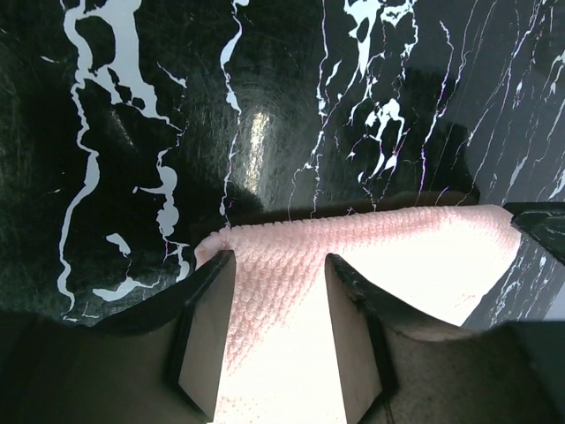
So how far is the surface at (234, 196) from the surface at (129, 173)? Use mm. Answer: Close to 43 mm.
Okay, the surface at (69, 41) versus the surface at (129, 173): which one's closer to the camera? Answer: The surface at (69, 41) is the nearer one.
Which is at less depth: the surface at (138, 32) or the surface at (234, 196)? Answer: That would be the surface at (138, 32).
